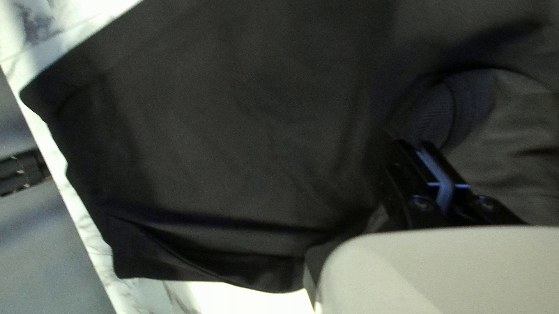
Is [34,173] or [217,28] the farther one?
[34,173]

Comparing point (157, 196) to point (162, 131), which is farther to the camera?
point (157, 196)

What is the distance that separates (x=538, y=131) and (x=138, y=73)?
34.8 cm

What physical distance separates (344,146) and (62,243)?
50.3 centimetres

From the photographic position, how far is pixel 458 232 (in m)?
0.077

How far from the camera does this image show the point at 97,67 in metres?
0.350

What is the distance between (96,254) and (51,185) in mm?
132

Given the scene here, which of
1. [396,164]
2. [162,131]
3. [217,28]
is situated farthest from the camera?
[162,131]

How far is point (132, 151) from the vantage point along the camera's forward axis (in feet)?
1.246

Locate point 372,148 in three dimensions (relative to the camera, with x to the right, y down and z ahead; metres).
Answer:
(0.073, -0.013, 0.250)

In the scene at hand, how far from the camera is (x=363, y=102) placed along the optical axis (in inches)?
9.58

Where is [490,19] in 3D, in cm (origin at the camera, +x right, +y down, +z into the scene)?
(12.8, -8.9, 19.2)

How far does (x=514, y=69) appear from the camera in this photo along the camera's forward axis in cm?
19.6

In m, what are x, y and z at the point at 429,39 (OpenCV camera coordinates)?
(0.099, -0.084, 0.210)

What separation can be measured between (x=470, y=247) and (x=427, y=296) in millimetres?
19

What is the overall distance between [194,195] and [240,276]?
4.16 inches

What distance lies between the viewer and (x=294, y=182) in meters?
0.298

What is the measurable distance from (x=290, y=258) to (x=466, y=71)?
0.751ft

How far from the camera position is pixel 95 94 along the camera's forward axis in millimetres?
371

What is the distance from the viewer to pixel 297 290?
327 millimetres

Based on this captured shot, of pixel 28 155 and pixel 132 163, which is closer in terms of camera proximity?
pixel 132 163

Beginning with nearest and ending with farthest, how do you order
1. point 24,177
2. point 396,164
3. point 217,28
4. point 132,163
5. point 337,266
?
1. point 337,266
2. point 396,164
3. point 217,28
4. point 132,163
5. point 24,177

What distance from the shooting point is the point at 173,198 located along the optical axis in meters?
0.378
